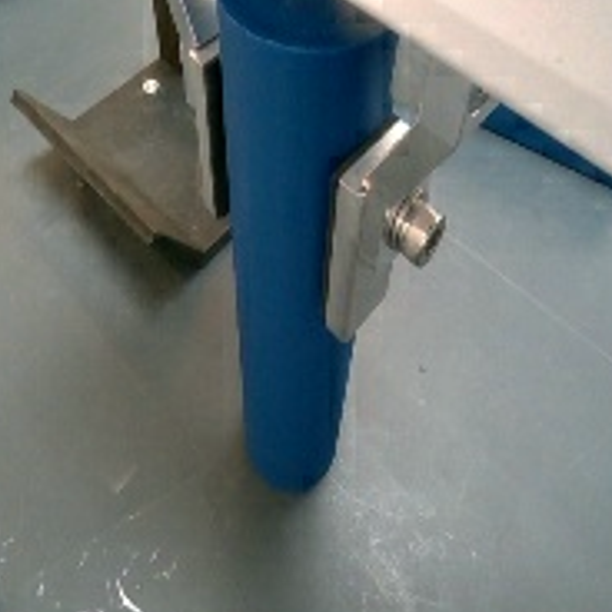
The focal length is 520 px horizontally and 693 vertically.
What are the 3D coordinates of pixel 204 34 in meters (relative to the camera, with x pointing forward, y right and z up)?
(0.128, -0.025, 0.050)

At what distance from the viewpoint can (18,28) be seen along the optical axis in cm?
36.4

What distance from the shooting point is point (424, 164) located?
116mm

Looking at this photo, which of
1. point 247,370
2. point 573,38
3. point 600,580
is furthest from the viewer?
point 600,580

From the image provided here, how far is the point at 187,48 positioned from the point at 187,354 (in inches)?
5.22

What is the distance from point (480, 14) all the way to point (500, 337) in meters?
0.20

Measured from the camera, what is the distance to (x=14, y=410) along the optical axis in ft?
0.73

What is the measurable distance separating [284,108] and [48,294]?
190 millimetres

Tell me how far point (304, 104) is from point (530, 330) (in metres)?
0.19

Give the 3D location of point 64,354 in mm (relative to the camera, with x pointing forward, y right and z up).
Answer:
(237, -115, -17)

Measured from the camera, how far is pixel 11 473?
0.21 meters

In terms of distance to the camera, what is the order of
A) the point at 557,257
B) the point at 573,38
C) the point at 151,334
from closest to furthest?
the point at 573,38
the point at 151,334
the point at 557,257

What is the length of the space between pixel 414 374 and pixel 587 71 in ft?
0.60

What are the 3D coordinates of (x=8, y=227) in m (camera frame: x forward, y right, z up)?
(0.273, -0.163, 0.032)

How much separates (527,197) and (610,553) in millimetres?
151

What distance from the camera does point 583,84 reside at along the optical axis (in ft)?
0.22

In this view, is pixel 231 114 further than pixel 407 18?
Yes

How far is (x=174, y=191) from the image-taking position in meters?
0.28

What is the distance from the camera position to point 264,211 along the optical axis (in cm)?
13.2

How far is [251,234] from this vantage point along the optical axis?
0.457 ft

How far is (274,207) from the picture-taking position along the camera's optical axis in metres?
0.13

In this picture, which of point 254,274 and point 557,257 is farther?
point 557,257

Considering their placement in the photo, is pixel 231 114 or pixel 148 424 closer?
pixel 231 114
